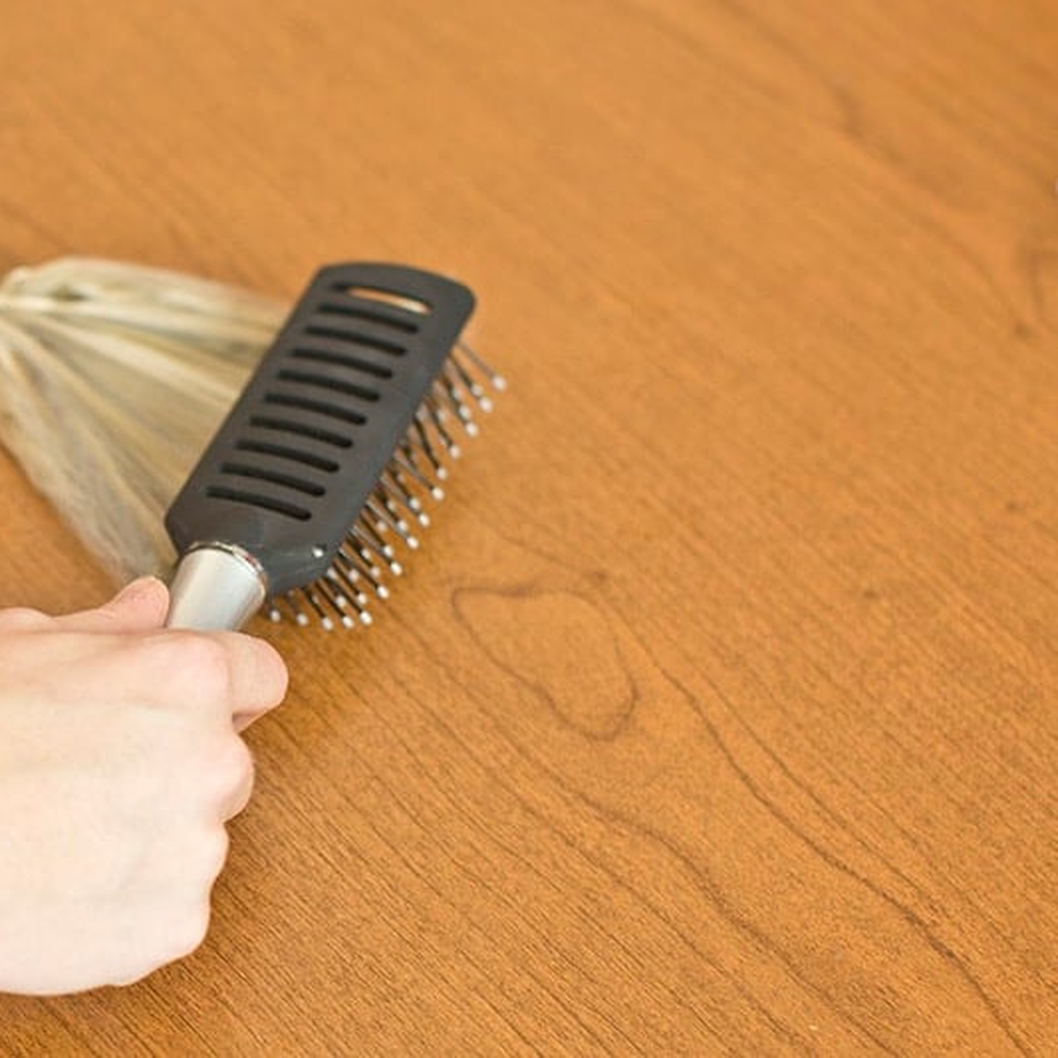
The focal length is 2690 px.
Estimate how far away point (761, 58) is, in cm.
81.3
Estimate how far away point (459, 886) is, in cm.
61.8
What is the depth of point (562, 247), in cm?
75.6
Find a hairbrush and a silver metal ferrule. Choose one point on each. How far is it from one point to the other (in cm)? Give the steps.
Hairbrush: pixel (328, 451), depth: about 66.5 cm
Silver metal ferrule: pixel (217, 588), depth: about 64.3 cm
Offset in the image plane: about 4.3 cm
Depth offset = 66.5 - 64.3 = 2.2 cm
Distance = sqrt(offset in the image plane^2 + depth offset^2) = sqrt(4.3^2 + 2.2^2) = 4.8 cm
